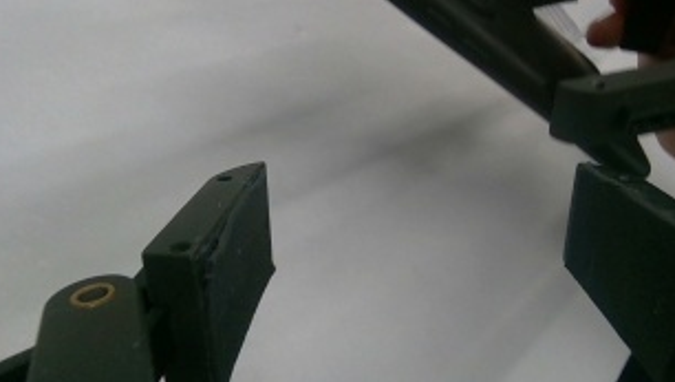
Please give distance of the spot at [58, 65] from the spot at [327, 193]. Answer in inches.
approx. 4.5 in

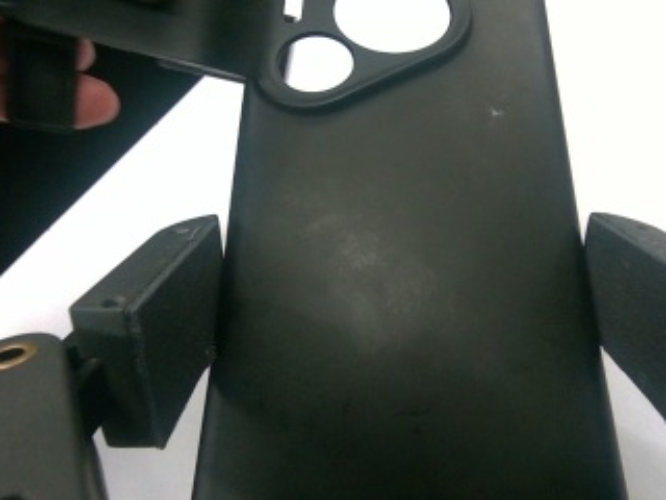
Please give distance of the spot at [198, 280] from the spot at [225, 46]. Answer in inches.
approx. 3.8 in

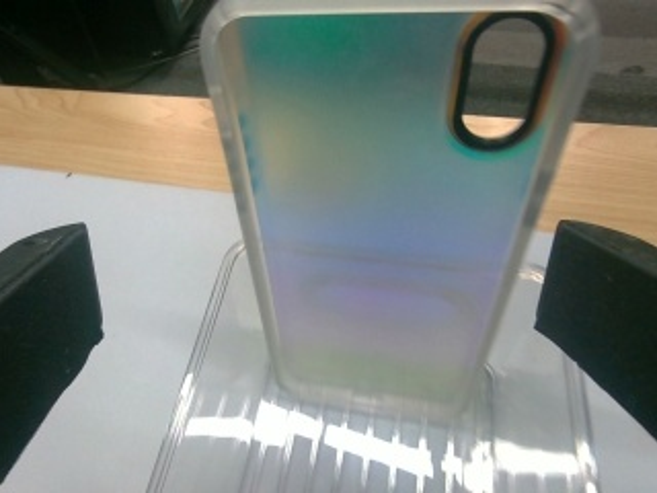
Please give distance of the spot at [313, 66] from the spot at [364, 107]. Answer in inches.
approx. 0.6 in

